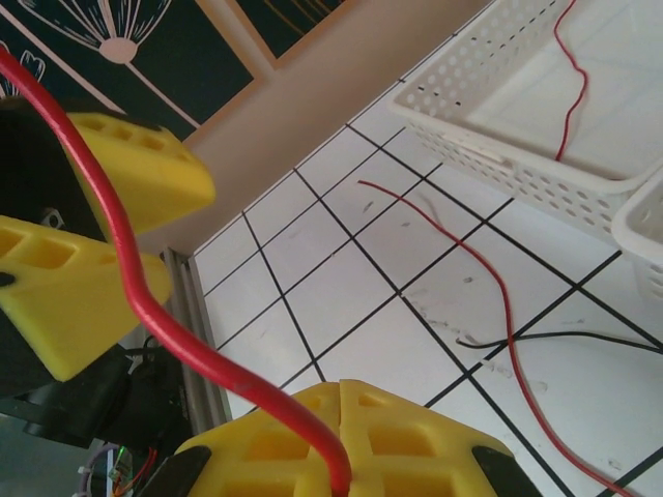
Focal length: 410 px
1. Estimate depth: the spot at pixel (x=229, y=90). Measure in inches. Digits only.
23.2
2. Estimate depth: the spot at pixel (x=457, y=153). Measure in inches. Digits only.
15.0
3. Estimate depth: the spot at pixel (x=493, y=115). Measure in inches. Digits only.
17.2
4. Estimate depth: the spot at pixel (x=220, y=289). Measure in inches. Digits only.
20.7
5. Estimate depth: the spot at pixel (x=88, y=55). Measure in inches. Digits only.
19.8
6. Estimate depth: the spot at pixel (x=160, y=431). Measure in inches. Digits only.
15.7
